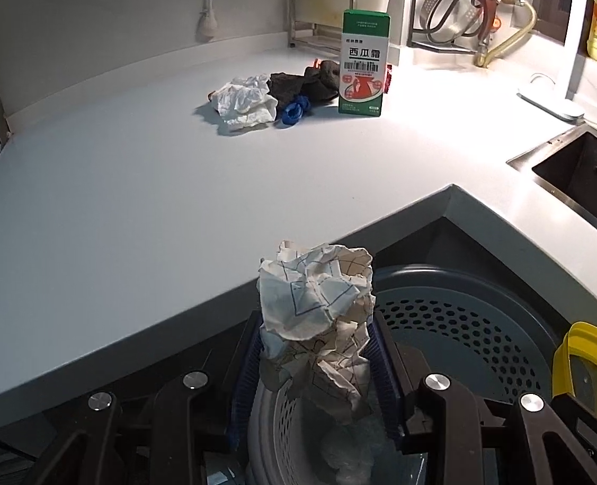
The perforated grey bin at pixel [469, 334] — depth? Reply in plain English.

It's 293 mm away.

Estimate the distance that separates the blue cap at pixel [292, 111] and the upright green-and-white carton at pixel [363, 63]. Reply in plain English.

Straight line: 97 mm.

Which object, the spot at [347, 122] or the white counter at pixel [131, 211], has more distance to the camera? Reply in plain English.

It would be the spot at [347, 122].

Give me the difference in range between the upright green-and-white carton at pixel [363, 63] and the spot at [82, 354], the first being farther. Reply in plain English.

Depth difference is 164 mm.

Camera-wise, the dark rag at pixel [305, 88] or the spot at [521, 405], which is closer? Reply in plain English.

Closer: the spot at [521, 405]

How far is the white crumpled tissue at pixel [245, 100] from where the picture was taken? Reply in plain English.

Somewhere near 330 mm.

